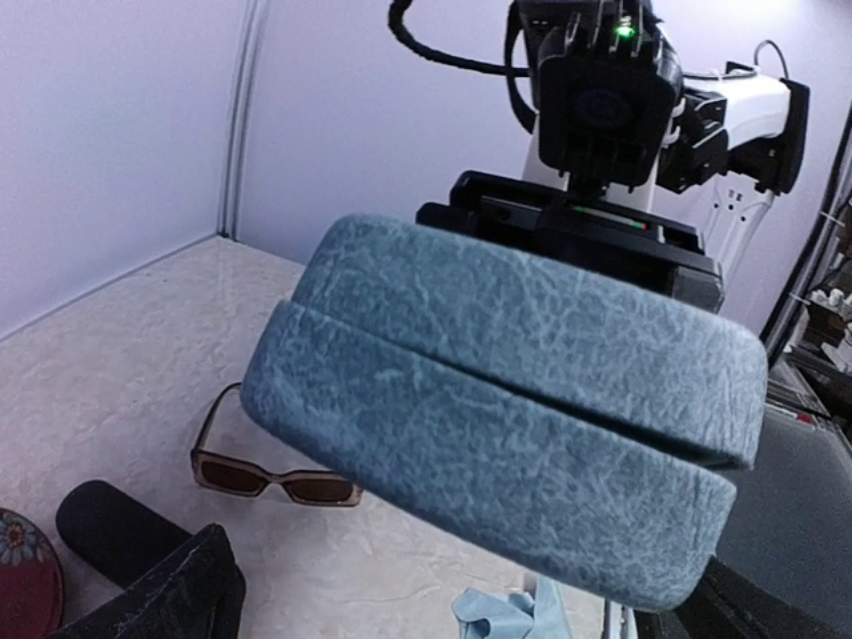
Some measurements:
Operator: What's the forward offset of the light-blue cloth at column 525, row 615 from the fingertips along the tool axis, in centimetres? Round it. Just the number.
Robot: 11
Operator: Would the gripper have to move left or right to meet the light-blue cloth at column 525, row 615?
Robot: right
